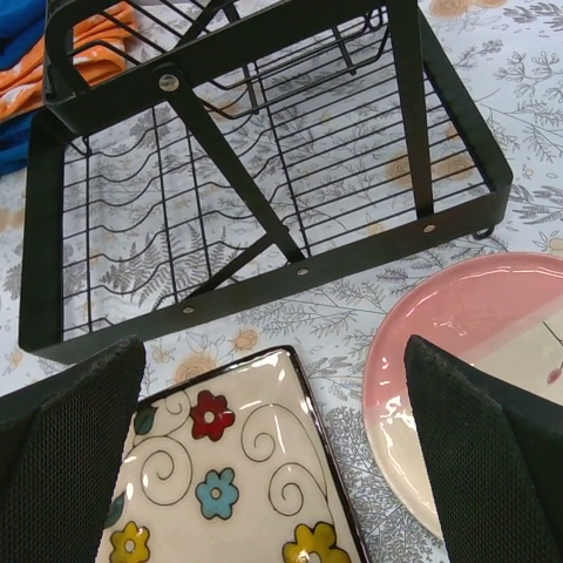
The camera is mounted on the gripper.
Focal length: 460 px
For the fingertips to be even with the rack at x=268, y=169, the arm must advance 305 mm.
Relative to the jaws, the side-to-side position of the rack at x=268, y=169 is 9 mm left.
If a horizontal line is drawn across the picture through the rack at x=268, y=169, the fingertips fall below it.
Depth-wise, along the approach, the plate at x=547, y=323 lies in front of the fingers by 105 mm.
